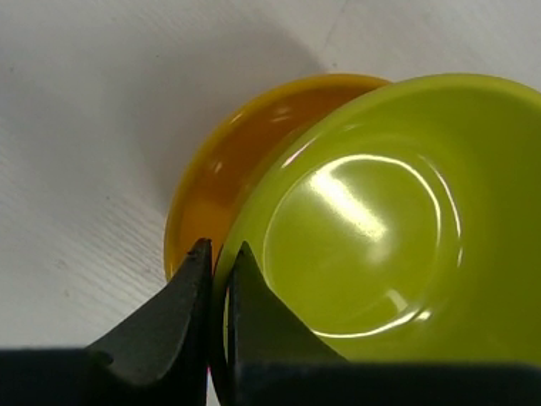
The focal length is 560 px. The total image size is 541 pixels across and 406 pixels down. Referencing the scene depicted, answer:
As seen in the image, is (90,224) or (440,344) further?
(90,224)

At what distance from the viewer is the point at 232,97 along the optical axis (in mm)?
220

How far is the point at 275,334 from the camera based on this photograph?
90 mm

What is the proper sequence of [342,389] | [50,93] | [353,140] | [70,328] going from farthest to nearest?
[70,328] > [50,93] > [353,140] > [342,389]

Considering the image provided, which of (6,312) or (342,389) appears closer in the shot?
(342,389)

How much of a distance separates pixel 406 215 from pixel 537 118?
5.3 cm

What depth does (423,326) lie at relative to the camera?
0.188m

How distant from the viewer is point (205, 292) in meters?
0.118

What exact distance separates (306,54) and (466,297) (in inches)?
4.36

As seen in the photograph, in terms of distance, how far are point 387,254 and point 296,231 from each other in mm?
33

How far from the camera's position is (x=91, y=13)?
0.197m

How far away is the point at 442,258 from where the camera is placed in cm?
18.9

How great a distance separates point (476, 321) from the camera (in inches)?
7.07

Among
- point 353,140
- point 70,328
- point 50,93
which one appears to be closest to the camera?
point 353,140

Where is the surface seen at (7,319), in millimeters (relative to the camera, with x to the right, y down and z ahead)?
(-106, 47, 220)

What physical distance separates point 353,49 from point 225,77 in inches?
2.17

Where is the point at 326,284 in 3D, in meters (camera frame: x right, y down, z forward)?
(0.019, 0.027, 0.187)

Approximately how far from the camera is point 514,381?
0.113 feet

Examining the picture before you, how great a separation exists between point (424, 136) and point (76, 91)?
0.412 ft

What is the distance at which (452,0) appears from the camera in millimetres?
235

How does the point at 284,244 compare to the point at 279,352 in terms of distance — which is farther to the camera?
the point at 284,244

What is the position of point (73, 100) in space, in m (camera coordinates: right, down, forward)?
(-0.074, -0.038, 0.204)

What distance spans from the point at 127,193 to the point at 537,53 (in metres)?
0.193
